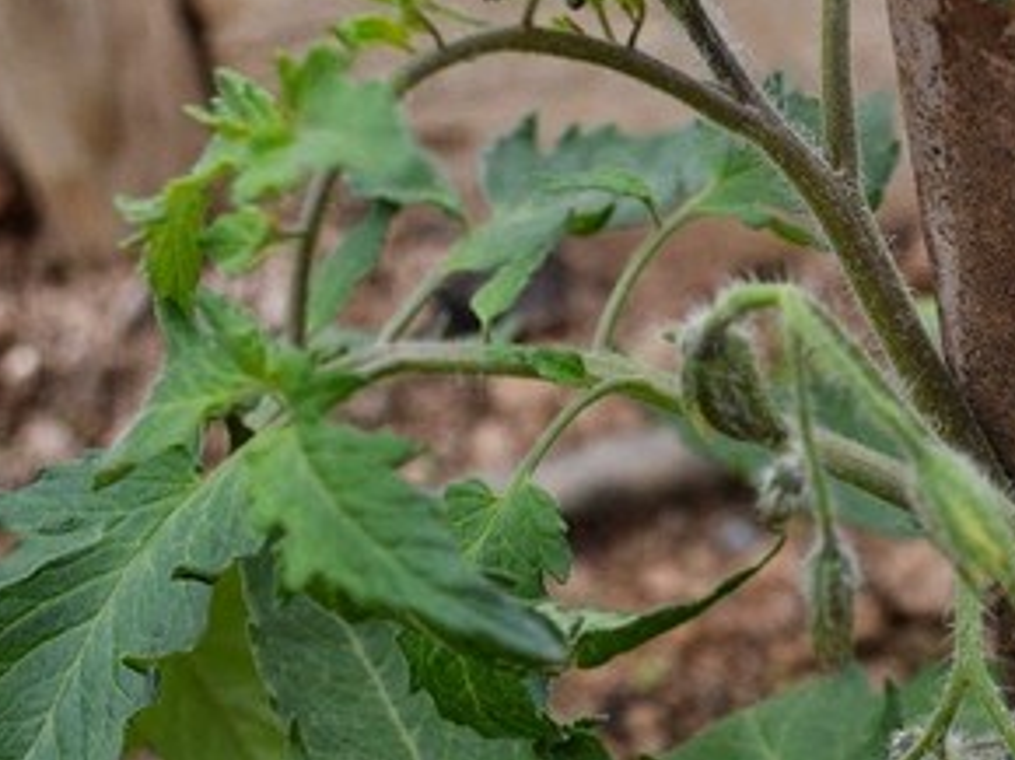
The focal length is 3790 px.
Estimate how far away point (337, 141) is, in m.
0.301
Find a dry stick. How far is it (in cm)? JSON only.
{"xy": [981, 155], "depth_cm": 35.2}
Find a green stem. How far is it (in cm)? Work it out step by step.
Position in the image: (796, 169)
Edge pixels: (495, 29), (978, 429)
Span in pixels = sqrt((978 - 495)**2 + (429 - 29)**2) = 627 px
Physical span ~ 5.8 cm
Depth = focal length * physical span / span in pixels = 3790 * 5.8 / 627 = 35.1 cm
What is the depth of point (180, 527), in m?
0.339
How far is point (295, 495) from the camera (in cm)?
31.5
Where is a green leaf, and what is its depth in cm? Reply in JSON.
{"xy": [54, 702], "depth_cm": 34.3}
